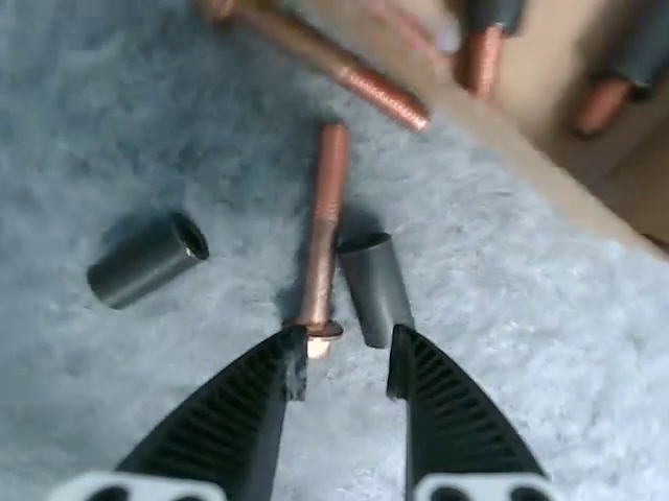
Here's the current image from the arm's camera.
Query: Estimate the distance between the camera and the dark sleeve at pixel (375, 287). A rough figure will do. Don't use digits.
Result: six inches
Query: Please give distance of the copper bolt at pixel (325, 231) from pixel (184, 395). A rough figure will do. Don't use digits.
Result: three inches
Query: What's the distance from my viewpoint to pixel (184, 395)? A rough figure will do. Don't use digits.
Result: seven inches
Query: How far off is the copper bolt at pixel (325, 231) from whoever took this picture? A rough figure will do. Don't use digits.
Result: six inches
